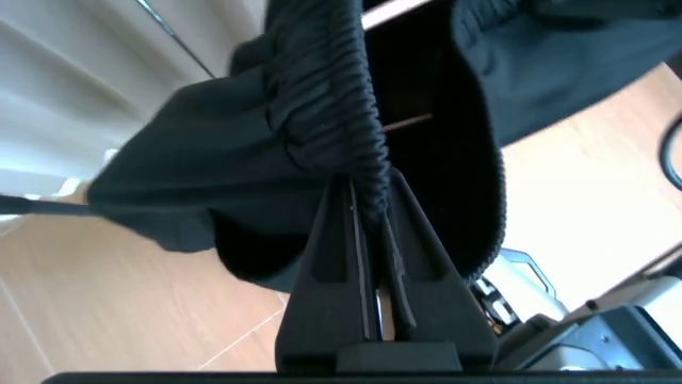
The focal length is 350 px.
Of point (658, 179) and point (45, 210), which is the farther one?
point (658, 179)

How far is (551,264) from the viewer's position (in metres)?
1.246

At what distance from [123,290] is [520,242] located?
1476 mm

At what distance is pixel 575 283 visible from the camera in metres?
1.230

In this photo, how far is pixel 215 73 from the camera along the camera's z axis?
115.6 cm

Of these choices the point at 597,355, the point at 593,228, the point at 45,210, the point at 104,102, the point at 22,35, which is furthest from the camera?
the point at 593,228

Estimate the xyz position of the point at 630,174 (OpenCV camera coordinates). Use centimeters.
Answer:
(106.9, -7.3, 126.4)

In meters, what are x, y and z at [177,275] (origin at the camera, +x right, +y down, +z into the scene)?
(-0.599, 0.302, 1.276)

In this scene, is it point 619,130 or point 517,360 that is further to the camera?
point 619,130

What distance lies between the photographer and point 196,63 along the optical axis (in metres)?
1.072

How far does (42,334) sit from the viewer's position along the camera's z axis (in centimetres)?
127.4

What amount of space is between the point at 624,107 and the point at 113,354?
209.7cm

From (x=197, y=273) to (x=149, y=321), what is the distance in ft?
0.799

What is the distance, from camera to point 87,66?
33.96 inches

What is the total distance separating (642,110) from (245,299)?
5.329 feet

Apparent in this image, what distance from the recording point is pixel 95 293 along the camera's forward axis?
1284 mm

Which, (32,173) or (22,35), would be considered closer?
(22,35)

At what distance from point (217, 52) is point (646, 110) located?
5.070 feet

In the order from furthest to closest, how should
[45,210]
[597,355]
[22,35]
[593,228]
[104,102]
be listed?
[593,228] > [104,102] > [22,35] > [45,210] > [597,355]

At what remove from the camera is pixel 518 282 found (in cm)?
96.2

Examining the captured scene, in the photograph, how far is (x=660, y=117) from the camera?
4.194 feet

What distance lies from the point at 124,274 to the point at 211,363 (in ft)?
1.530

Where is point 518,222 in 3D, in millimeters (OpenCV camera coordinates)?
(655, 104, 1264)
